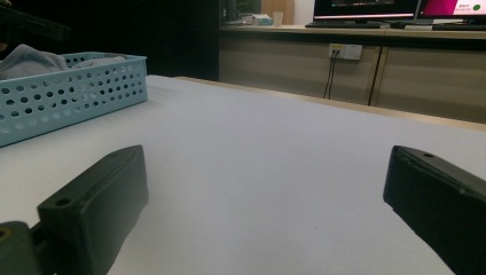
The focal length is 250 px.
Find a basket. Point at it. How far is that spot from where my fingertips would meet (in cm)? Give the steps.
Where the fingertips would meet: pixel (262, 151), depth ≈ 11.2 cm
Basket: pixel (49, 101), depth ≈ 35.3 cm
Forward = object depth - fingertip depth = 35.3 - 11.2 = 24.1 cm
Right of the fingertips ≈ -28.4 cm
Down from the fingertips ≈ -5.8 cm
Total distance = √(forward² + right² + down²) = √(24.1² + (-28.4)² + (-5.8)²) = 37.7 cm
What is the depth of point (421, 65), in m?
1.202
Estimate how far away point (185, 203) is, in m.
0.227
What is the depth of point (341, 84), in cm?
142.2
